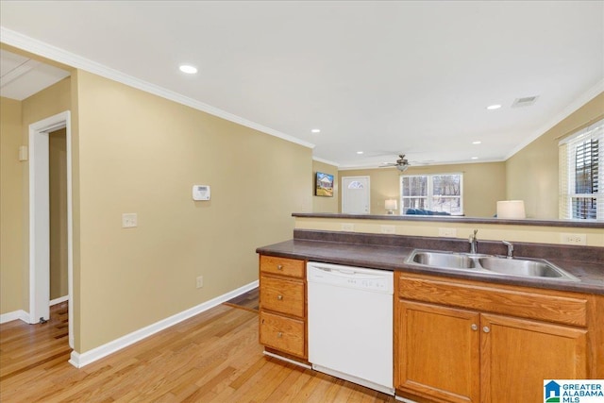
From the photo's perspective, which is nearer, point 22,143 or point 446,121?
point 22,143

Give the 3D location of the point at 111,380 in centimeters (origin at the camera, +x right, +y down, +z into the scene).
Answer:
(-140, 132, 196)

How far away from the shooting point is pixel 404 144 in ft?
17.7

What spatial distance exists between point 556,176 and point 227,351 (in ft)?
14.8

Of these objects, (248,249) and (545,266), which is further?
(248,249)

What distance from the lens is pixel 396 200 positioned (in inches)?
326

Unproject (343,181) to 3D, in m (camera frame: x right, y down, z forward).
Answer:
(1.39, -0.67, 8.98)

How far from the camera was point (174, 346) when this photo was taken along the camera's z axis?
2404 millimetres

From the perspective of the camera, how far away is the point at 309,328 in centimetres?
202

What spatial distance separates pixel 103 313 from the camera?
2.26 meters

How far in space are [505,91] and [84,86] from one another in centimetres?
384

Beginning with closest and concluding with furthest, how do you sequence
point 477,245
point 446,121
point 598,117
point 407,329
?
point 407,329
point 477,245
point 598,117
point 446,121

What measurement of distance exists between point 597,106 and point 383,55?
2303mm

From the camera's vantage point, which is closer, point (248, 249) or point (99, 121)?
point (99, 121)

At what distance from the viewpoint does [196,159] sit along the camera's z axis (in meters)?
3.06

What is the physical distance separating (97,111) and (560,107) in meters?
4.83

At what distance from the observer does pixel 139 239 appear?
252cm

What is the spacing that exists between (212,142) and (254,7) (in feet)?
6.44

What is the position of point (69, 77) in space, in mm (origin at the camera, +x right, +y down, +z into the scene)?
(-2054, -1091, 2344)

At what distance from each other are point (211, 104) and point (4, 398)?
2.93m

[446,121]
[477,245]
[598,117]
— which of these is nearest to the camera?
[477,245]

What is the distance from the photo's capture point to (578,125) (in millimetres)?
2939

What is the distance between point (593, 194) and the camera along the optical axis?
109 inches
